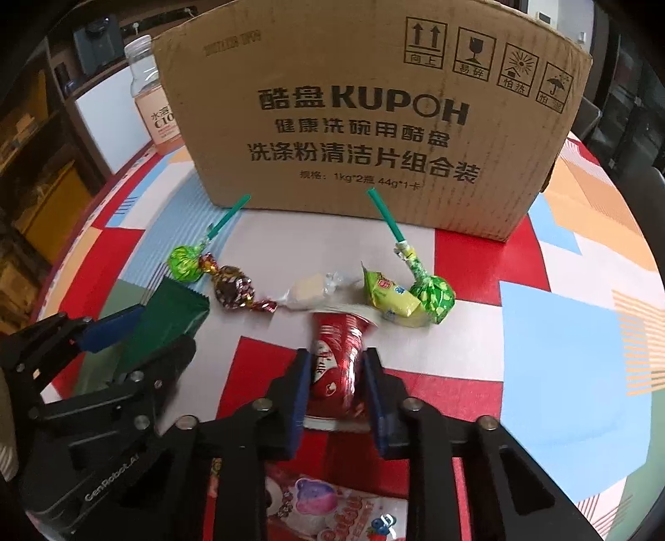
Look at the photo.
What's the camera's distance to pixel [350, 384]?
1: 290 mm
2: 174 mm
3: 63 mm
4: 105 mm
4
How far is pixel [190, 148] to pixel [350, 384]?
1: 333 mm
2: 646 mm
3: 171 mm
3
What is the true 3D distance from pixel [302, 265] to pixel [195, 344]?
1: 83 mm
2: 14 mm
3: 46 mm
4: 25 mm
1
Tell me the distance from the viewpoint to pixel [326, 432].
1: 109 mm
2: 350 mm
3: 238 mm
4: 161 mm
1
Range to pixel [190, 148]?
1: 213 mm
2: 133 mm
2
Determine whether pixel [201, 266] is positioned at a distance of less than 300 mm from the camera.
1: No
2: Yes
2
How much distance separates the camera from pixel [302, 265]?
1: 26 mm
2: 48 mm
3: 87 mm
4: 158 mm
4
